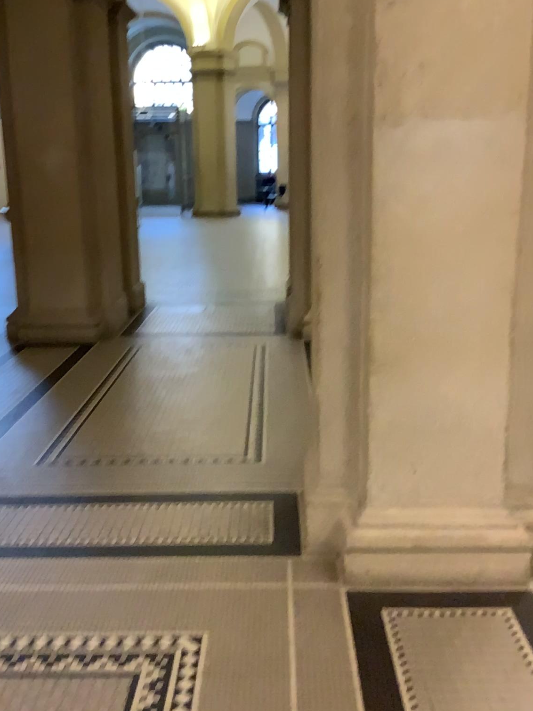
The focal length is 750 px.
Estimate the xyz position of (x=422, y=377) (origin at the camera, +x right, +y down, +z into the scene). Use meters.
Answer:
(0.59, 0.08, 2.85)

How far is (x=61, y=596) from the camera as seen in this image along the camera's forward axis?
2876 millimetres

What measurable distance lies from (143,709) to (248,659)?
0.38 metres

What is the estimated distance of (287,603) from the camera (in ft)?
9.22

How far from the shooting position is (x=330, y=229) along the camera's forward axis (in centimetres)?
279

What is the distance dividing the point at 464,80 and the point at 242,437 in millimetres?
2474

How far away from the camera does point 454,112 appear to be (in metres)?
2.60

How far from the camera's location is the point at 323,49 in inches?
108

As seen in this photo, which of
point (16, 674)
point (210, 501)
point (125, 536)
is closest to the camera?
point (16, 674)

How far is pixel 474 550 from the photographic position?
295cm

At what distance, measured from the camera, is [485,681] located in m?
2.39

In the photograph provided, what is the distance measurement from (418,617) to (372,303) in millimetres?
1133

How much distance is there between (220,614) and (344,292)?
1254 millimetres

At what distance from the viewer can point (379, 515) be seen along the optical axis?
297 centimetres

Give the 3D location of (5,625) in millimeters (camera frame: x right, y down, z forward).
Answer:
(-925, 952, 2716)

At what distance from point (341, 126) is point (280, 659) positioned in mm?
1843

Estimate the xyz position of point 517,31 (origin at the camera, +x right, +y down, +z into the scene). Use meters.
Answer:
(0.86, -1.11, 2.53)

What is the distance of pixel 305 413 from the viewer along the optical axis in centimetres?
470

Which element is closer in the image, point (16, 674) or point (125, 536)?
point (16, 674)

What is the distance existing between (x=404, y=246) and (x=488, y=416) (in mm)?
728

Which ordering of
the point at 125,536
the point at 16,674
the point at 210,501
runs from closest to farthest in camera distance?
the point at 16,674, the point at 125,536, the point at 210,501

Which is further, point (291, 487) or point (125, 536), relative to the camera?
point (291, 487)
